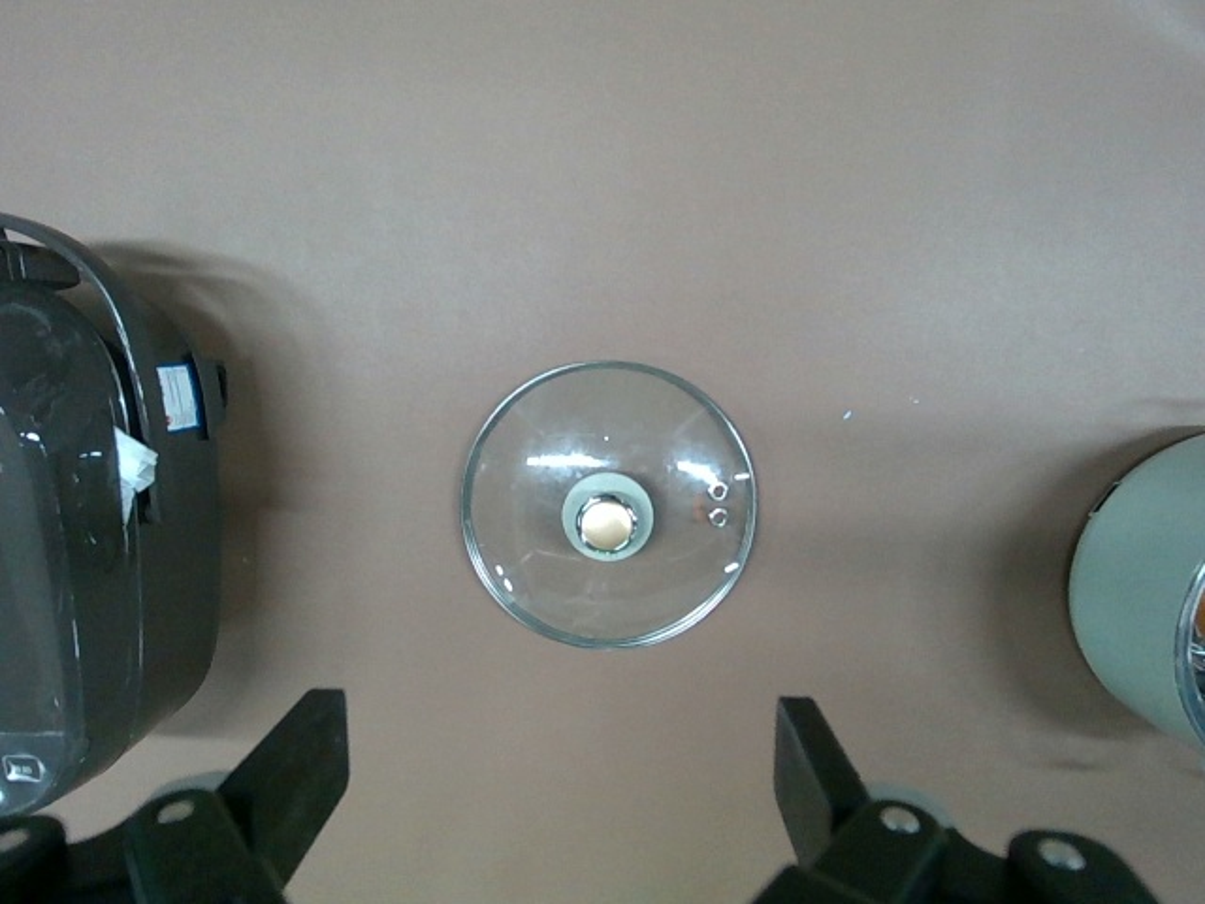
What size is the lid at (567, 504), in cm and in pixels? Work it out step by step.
Actual size ≈ 24.1 cm
Edges: (462, 504), (755, 504)
Apparent size = 755 − 462 = 293 px
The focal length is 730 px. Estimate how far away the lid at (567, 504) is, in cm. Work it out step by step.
Distance from the camera = focal length × actual size / apparent size = 730 × 24.1 / 293 = 60.0 cm
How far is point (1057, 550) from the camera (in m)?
0.597
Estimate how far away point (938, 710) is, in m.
0.620
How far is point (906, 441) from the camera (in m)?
0.587
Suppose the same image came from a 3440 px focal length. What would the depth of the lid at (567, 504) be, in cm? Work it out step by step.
Distance from the camera = focal length × actual size / apparent size = 3440 × 24.1 / 293 = 282.9 cm
